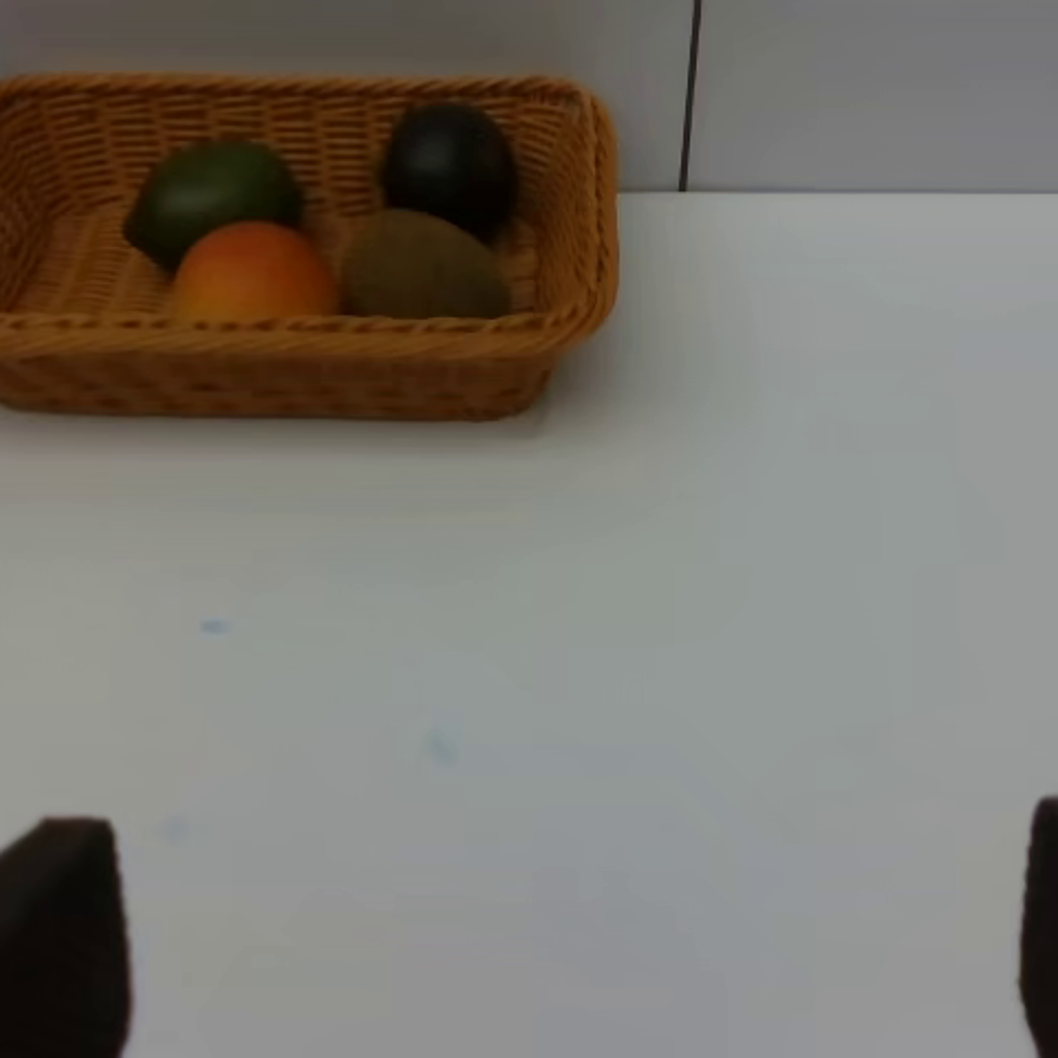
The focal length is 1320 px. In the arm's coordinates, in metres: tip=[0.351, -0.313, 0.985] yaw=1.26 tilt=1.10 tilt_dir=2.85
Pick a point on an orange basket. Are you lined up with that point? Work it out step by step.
Orange basket: at (250, 364)
Spot straight below the gripper: below the image
Gap right in the image ≈ -0.108 m
Gap up in the image ≈ 0.293 m
Image right, in the arm's axes = (cos(yaw), sin(yaw)) = (cos(1.26), sin(1.26)) = (0.306, 0.952)
Image up, in the arm's axes = (-sin(yaw), cos(yaw)) = (-0.952, 0.306)
Move = gap right · image right + gap up · image up = -0.108 · (0.306, 0.952) + 0.293 · (-0.952, 0.306) = (-0.312, -0.013) m
Target = tip + move = (0.351, -0.313) + (-0.312, -0.013) = (0.039, -0.326) m
Length of the move = √((-0.312)² + (-0.013)²) = 0.312 m
Lined up (within 0.02 m)? 0.312 ≥ 0.02, so no
